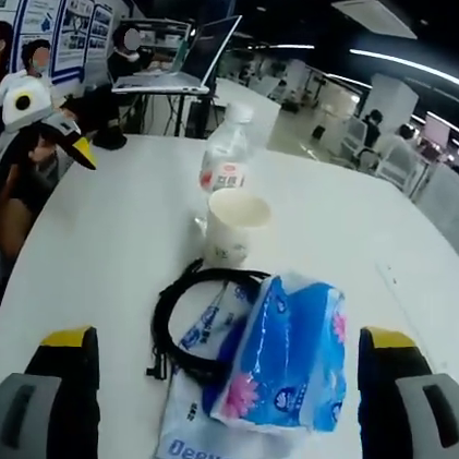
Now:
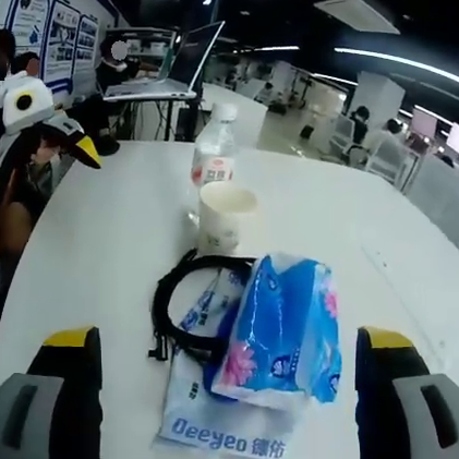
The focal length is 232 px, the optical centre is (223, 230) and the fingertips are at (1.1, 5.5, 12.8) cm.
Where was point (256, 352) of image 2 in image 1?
[260, 385]
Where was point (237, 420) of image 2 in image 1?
[234, 443]
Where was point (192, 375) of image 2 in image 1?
[191, 396]
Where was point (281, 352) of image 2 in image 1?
[286, 384]
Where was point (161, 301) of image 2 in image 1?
[162, 316]
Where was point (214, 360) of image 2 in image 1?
[214, 382]
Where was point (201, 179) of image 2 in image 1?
[210, 184]
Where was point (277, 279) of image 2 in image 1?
[286, 301]
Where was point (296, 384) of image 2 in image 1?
[300, 421]
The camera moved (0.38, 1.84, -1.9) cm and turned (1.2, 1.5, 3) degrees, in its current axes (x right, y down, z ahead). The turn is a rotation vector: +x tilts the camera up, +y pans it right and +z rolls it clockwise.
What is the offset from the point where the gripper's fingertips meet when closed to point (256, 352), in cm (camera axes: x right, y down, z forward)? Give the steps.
Match in image 1: (260, 385)
Lens distortion: too large to triangulate
Depth by eye ≈ 14.5 cm
Right of the camera ≈ 2.3 cm
Down from the camera ≈ 8.6 cm
From the fingertips = (right, down, depth) − fingertips = (2.3, 8.6, 14.5) − (1.1, 5.5, 12.8) = (1.2, 3.1, 1.7) cm
Would closing now pinch that exact spot? no
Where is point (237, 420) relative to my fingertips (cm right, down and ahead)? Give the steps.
Match in image 1: (234, 443)
Lens distortion: too large to triangulate
Depth by eye ≈ 13.9 cm
Right of the camera ≈ 1.1 cm
Down from the camera ≈ 15.2 cm
From the fingertips = (right, down, depth) − fingertips = (1.1, 15.2, 13.9) − (1.1, 5.5, 12.8) = (0.0, 9.7, 1.1) cm
Would closing now pinch that exact spot? no
